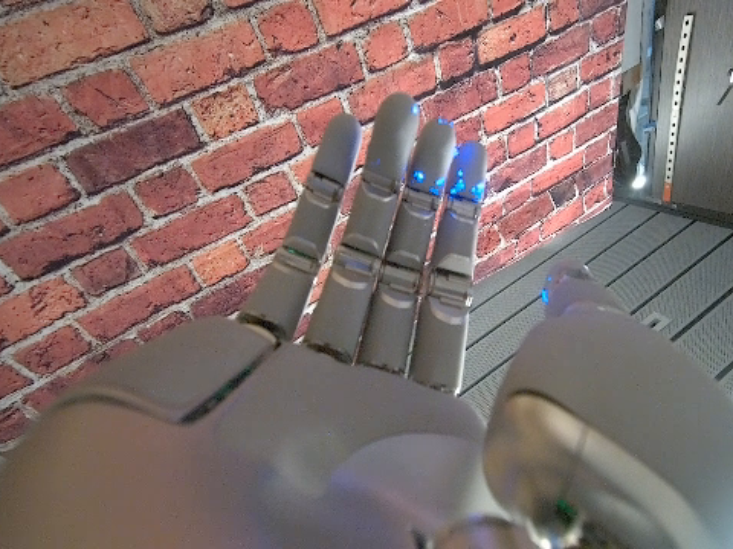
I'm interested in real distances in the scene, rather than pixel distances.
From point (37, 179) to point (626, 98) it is 7.9 ft.
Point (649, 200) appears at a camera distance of 6.2 ft.
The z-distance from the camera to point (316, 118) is 2.1 ft.
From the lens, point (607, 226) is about 6.3 ft away.
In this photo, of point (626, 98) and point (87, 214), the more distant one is point (626, 98).
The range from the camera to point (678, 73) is 4.9 ft.
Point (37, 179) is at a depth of 1.8 ft.
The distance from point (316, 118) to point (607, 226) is 6.6 ft.
